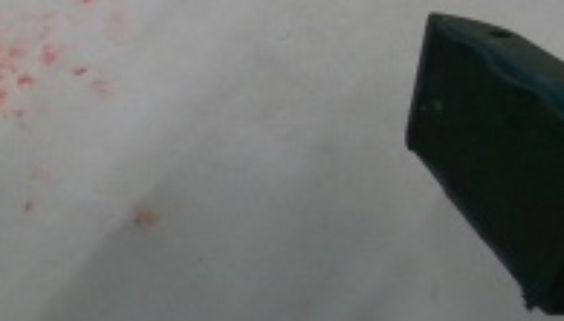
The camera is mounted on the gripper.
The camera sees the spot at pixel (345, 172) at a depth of 12.4 cm.
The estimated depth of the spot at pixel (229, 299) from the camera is 11.6 cm.
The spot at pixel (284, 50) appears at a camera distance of 13.5 cm.
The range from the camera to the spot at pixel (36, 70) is 13.5 cm.
